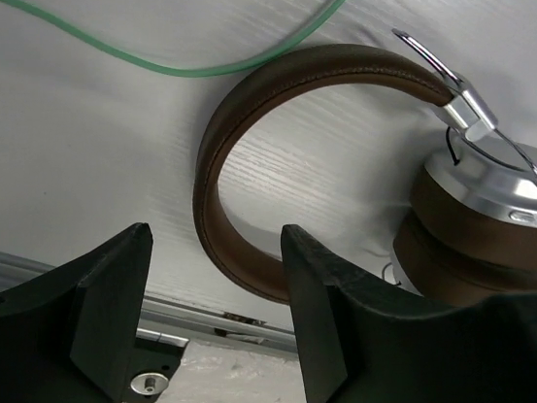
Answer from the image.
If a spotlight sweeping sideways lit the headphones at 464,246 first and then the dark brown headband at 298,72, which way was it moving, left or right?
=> Left.
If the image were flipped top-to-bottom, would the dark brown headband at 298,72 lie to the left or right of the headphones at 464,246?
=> Left.
